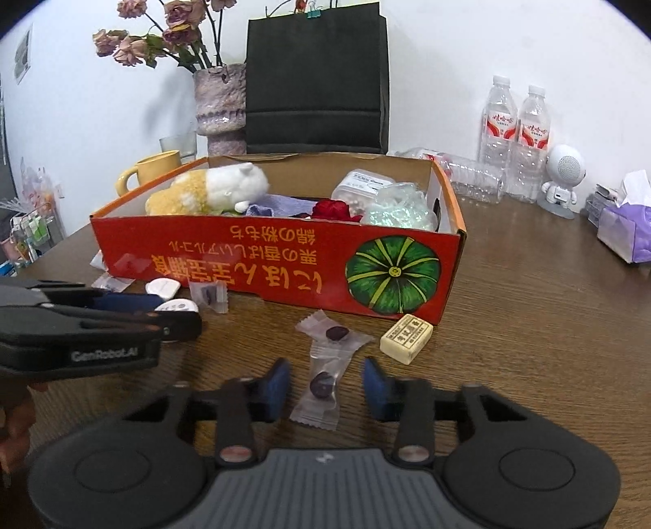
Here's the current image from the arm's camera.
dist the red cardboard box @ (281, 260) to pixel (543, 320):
21.3 cm
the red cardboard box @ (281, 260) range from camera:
19.9 cm
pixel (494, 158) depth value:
44.5 cm
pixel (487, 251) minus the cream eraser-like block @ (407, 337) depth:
11.3 cm
